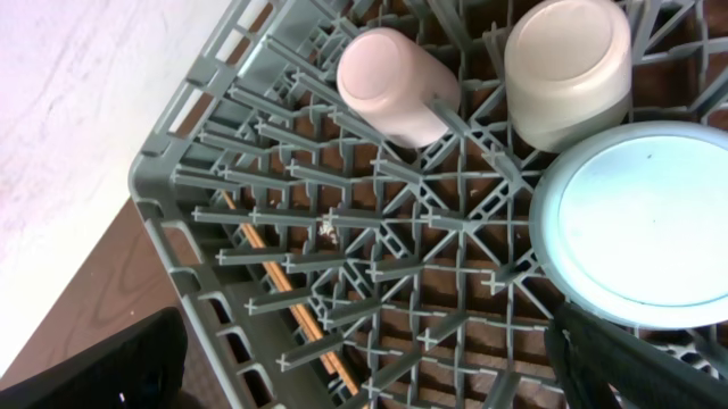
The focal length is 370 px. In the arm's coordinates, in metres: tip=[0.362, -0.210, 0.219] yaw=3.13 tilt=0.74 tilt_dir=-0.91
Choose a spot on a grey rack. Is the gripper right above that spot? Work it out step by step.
Grey rack: at (304, 147)
Going straight down, the gripper lands at: (496, 282)
Gap right in the picture ~ -0.180 m
Gap up in the picture ~ 0.124 m
Picture right, in the arm's axes = (cos(yaw), sin(yaw)) = (cos(3.13), sin(3.13)) = (-1.000, 0.012)
Picture up, in the arm's axes = (-sin(yaw), cos(yaw)) = (-0.012, -1.000)
Move = gap right * picture right + gap up * picture up = -0.180 * (-1.000, 0.012) + 0.124 * (-0.012, -1.000) = (0.179, -0.126) m
New position = tip + move = (0.362, -0.210) + (0.179, -0.126) = (0.541, -0.336) m
Length of the move = sqrt(0.179**2 + (-0.126)**2) = 0.219 m
Lined up (within 0.02 m)? 0.219 >= 0.02, so no
